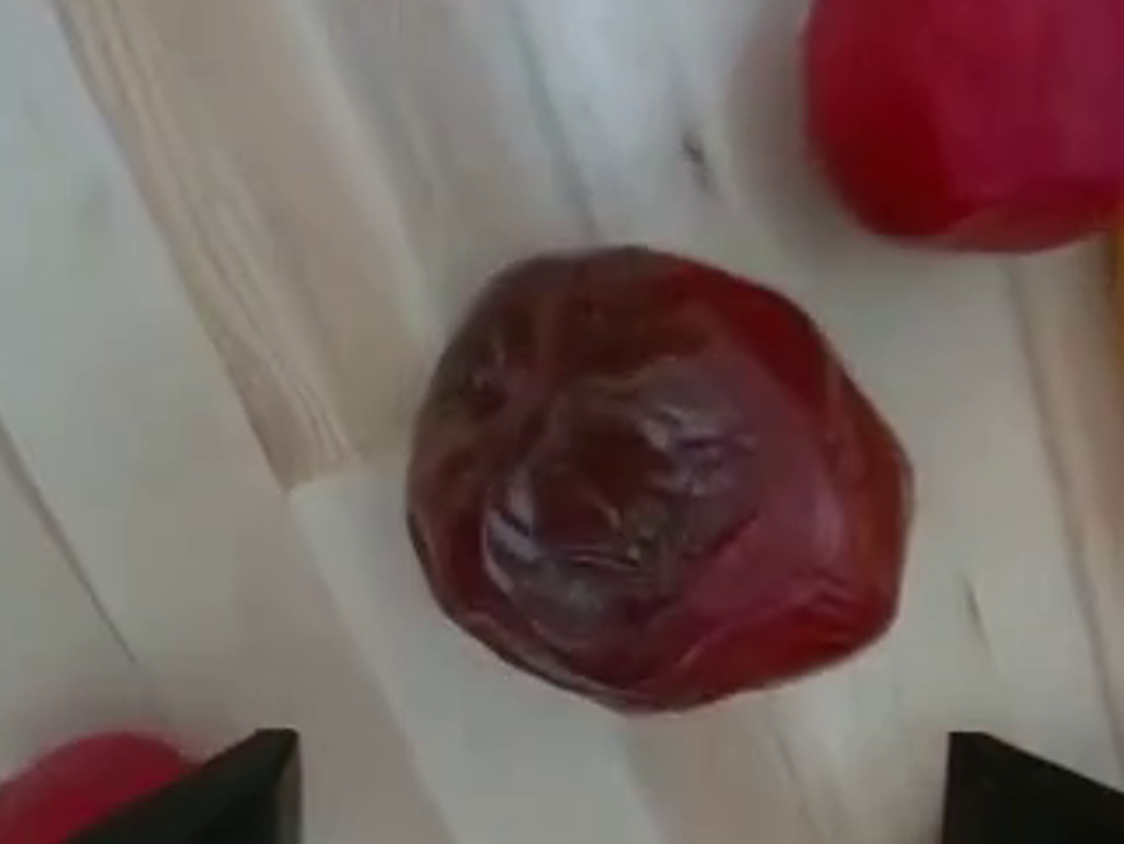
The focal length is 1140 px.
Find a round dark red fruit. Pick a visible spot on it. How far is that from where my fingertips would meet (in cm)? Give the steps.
Where the fingertips would meet: pixel (627, 777), depth ≈ 10.9 cm
Round dark red fruit: pixel (660, 478), depth ≈ 17.4 cm
Forward = object depth - fingertip depth = 17.4 - 10.9 = 6.5 cm
Right of the fingertips ≈ 1.1 cm
Down from the fingertips ≈ -3.5 cm
Distance = sqrt(forward^2 + right^2 + down^2) = sqrt(6.5^2 + 1.1^2 + (-3.5)^2) = 7.5 cm
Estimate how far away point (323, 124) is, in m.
0.214
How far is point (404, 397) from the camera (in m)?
0.230
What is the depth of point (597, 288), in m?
0.184
